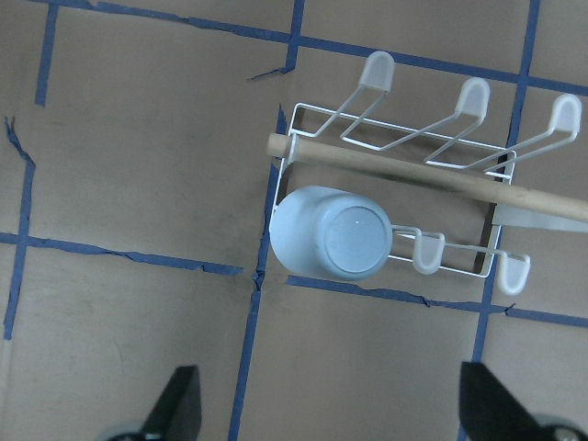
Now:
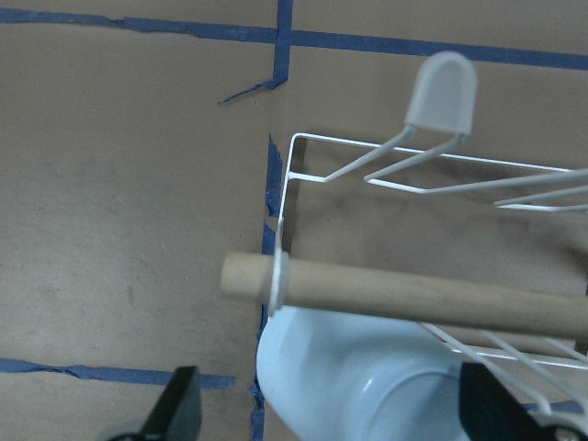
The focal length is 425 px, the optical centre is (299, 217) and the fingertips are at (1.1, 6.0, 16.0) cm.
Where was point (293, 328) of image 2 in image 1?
[292, 202]
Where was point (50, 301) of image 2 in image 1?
[119, 205]
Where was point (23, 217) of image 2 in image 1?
[105, 146]
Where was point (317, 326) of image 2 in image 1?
[305, 197]
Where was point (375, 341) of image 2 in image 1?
[335, 196]
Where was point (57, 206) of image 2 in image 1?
[130, 140]
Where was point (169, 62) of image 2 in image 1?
[216, 49]
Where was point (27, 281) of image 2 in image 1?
[103, 190]
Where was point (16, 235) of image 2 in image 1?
[100, 158]
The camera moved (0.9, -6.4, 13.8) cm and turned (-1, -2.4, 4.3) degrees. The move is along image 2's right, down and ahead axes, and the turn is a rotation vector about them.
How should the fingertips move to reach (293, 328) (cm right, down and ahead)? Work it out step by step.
Match in image 1: (292, 202)
Lens distortion: small
Without the rotation = (292, 202) rotated by (1, 2.4, -4.3) degrees = (308, 194)
Disparity in y = 194 - 328 = -134 px
Pixels from centre = 194 - 217 = -23 px
Depth = (focal length × move down - pixels from centre × move ahead) / disparity = (425 × (-6.4) - (-23) × 13.8) / (-134) = (-2720 - (-317.4)) / (-134) = -2402.6 / (-134) = 17.9 cm
Right of the camera = (x - centre x) × depth / focal length = (293 - 299) × 17.9 / 425 = -0.3 cm
Down from the camera = (y - centre y) × depth / focal length = (328 - 217) × 17.9 / 425 = 4.7 cm
From the fingertips = (right, down, depth) - fingertips = (-0.3, 4.7, 17.9) - (1.1, 6.0, 16.0) = (-1.4, -1.3, 1.9) cm
Would closing now pinch that exact spot? no
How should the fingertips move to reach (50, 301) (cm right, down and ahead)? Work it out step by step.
Match in image 1: (119, 205)
Lens distortion: small
Without the rotation = (119, 205) rotated by (1, 2.4, -4.3) degrees = (139, 210)
Disparity in y = 210 - 301 = -91 px
Pixels from centre = 210 - 217 = -7 px
Depth = (focal length × move down - pixels from centre × move ahead) / disparity = (425 × (-6.4) - (-7) × 13.8) / (-91) = (-2720 - (-96.6)) / (-91) = -2623.4 / (-91) = 28.8 cm
Right of the camera = (x - centre x) × depth / focal length = (50 - 299) × 28.8 / 425 = -16.9 cm
Down from the camera = (y - centre y) × depth / focal length = (301 - 217) × 28.8 / 425 = 5.7 cm
From the fingertips = (right, down, depth) - fingertips = (-16.9, 5.7, 28.8) - (1.1, 6.0, 16.0) = (-18.0, -0.3, 12.8) cm
Would closing now pinch that exact spot? no
